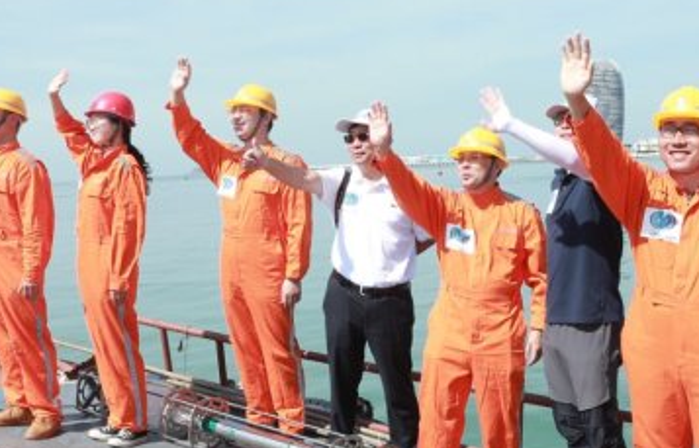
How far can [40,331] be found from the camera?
5486 mm

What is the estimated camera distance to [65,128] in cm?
574

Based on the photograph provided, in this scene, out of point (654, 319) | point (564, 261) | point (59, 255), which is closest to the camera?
point (654, 319)

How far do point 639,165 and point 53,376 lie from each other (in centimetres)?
388

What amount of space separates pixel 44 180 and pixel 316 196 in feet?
5.65

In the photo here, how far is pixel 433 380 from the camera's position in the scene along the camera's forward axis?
12.4 ft

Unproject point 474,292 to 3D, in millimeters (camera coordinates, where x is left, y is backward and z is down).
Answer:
(-532, -3694, 291)

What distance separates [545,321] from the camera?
3.67 metres

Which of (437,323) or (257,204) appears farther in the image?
(257,204)

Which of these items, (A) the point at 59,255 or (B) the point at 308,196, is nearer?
(B) the point at 308,196

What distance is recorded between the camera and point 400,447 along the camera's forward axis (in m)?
4.40

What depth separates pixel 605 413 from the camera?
3498mm

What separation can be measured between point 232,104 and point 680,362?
286 centimetres

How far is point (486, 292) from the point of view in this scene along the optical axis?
368cm

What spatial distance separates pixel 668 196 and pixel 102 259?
3237 mm

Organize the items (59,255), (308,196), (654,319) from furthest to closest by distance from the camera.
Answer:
(59,255), (308,196), (654,319)

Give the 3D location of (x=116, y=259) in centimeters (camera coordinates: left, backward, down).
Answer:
(132, -506, 20)

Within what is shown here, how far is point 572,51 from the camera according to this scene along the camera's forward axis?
121 inches

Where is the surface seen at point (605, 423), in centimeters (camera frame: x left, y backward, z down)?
(-105, -350, 82)

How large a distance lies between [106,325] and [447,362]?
2278 mm

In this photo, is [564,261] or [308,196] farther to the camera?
[308,196]

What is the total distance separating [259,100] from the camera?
192 inches

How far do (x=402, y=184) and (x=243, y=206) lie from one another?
4.59ft
